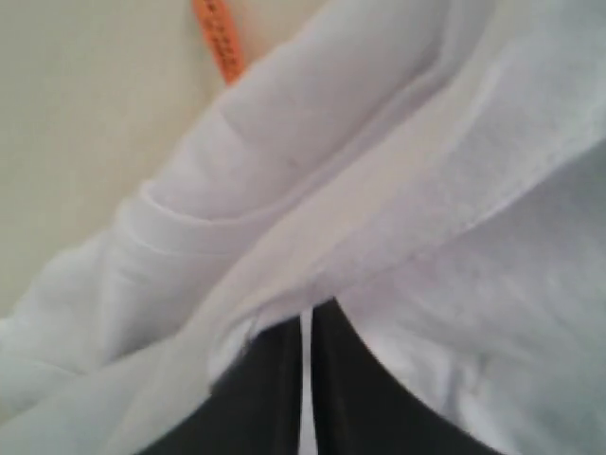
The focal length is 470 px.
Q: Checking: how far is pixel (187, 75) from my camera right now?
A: ~18.2 centimeters
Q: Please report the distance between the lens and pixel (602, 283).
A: ~11.3 centimeters
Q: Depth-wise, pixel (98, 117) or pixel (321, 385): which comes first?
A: pixel (321, 385)
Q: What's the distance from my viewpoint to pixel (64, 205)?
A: ~24.4 centimeters
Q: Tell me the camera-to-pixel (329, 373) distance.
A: ~8.2 centimeters
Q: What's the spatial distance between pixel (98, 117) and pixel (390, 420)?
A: ~19.9 centimeters
